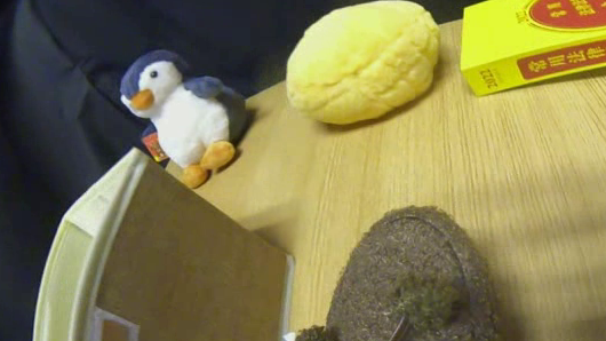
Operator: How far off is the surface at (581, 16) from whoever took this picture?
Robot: 26.8 centimeters.
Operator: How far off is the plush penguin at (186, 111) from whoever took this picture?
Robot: 52.4 centimeters.
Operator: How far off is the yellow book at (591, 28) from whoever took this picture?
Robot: 24.7 centimeters.
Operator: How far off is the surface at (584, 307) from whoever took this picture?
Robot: 16.0 centimeters.
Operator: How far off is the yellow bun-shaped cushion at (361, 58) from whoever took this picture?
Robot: 34.2 centimeters.
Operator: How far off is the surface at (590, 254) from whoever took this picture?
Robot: 17.8 centimeters.
